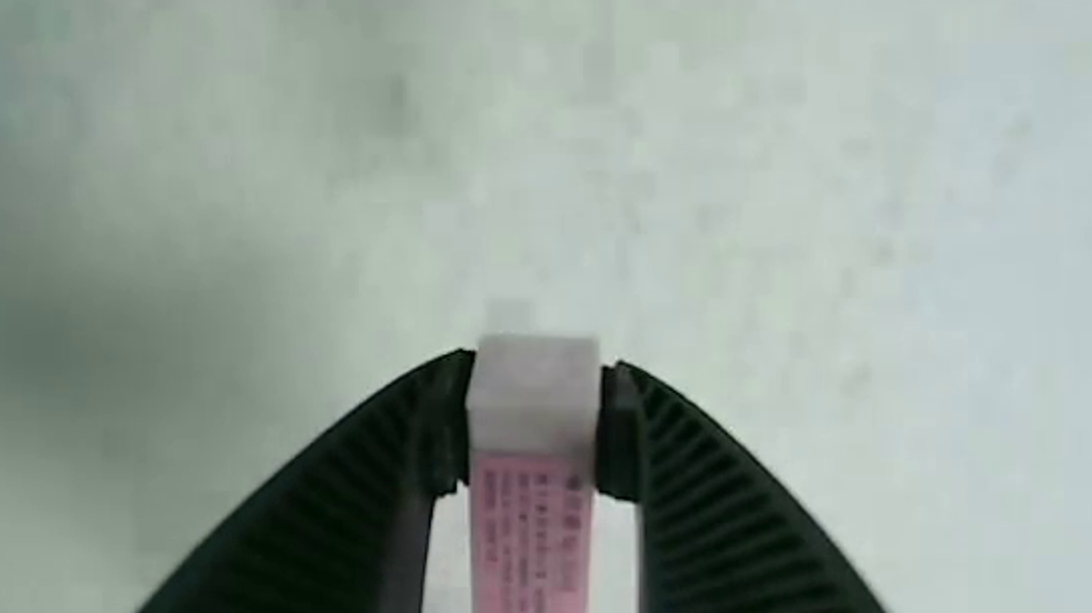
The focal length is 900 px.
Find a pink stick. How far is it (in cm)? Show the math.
Location: (529, 557)
Edges: (468, 523), (592, 530)
Span in pixels = √((592 − 468)² + (530 − 523)²) = 124 px
True span ≈ 1.8 cm
Distance from the camera = focal length × true span / span in pixels = 900 × 1.8 / 124 = 13.1 cm
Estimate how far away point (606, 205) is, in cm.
20.8
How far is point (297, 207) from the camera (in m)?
0.211
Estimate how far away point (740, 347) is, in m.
0.222
